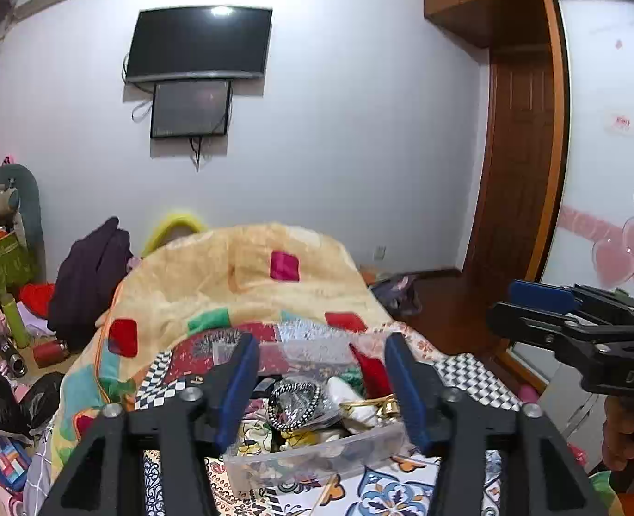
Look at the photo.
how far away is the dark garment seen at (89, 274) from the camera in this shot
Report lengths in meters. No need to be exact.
0.6 metres
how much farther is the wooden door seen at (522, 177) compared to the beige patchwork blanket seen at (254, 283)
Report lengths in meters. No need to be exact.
0.9 metres
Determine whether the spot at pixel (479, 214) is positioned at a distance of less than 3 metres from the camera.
yes
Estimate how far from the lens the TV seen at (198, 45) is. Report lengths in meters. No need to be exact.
1.0 metres
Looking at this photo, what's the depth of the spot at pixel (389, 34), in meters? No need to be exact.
1.4 metres
